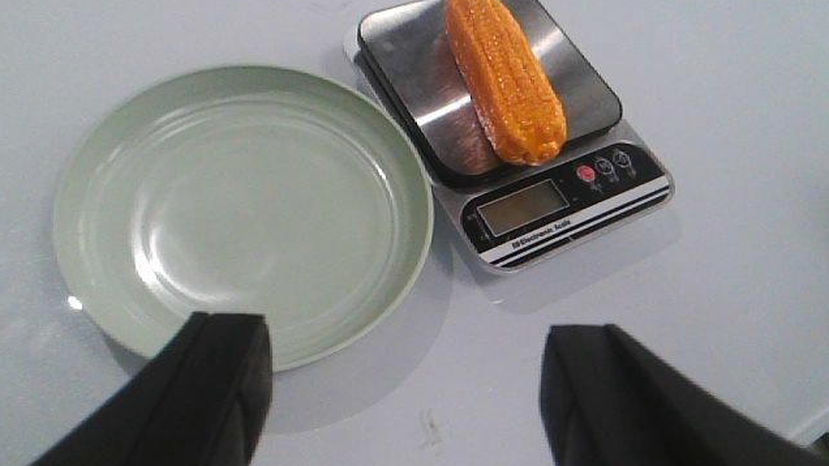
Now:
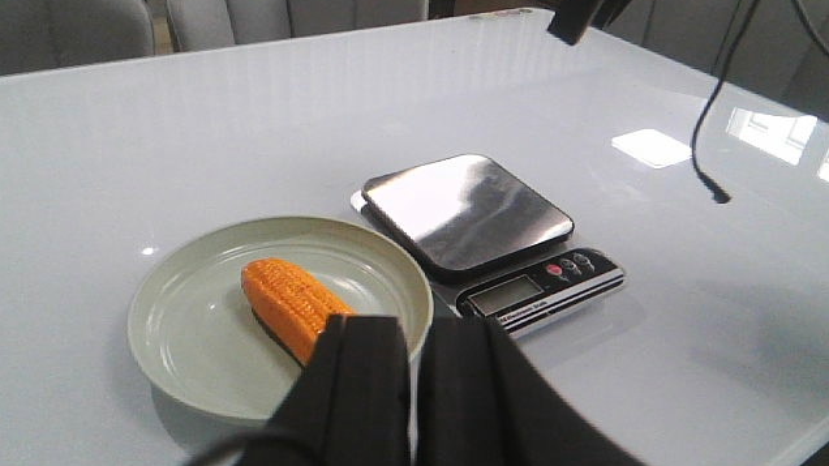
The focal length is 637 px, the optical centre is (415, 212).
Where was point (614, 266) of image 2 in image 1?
[660, 173]
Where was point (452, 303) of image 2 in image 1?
[457, 215]
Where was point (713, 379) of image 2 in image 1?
[745, 327]
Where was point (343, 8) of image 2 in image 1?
out of view
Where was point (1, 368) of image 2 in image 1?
out of view
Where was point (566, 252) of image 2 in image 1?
[604, 147]
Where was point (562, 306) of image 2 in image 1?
[589, 228]
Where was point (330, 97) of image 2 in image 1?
out of view
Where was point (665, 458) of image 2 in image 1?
hidden
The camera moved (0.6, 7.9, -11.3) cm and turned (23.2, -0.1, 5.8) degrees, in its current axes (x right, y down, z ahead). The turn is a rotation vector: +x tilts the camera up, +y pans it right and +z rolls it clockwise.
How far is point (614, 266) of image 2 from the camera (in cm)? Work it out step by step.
Same point in image 1: (660, 173)
Lens distortion: small
Corrected for the turn = (660, 173) rotated by (-23.2, 0.1, -5.8) degrees = (682, 413)
Shift in y = 413 - 266 = 147 px
Pixels from centre = 413 - 212 = 201 px
Depth = (focal length * move down - pixels from centre * move ahead) / shift = (637 * 7.9 - 201 * (-11.3)) / 147 = (5032.3 - (-2271.3)) / 147 = 7303.6 / 147 = 49.7 cm
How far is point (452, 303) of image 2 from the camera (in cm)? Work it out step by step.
Same point in image 1: (457, 215)
Lens distortion: small
Corrected for the turn = (457, 215) rotated by (-23.2, 0.1, -5.8) degrees = (476, 483)
Shift in y = 483 - 303 = 180 px
Pixels from centre = 483 - 212 = 271 px
Depth = (focal length * move down - pixels from centre * move ahead) / shift = (637 * 7.9 - 271 * (-11.3)) / 180 = (5032.3 - (-3062.3)) / 180 = 8094.6 / 180 = 45.0 cm
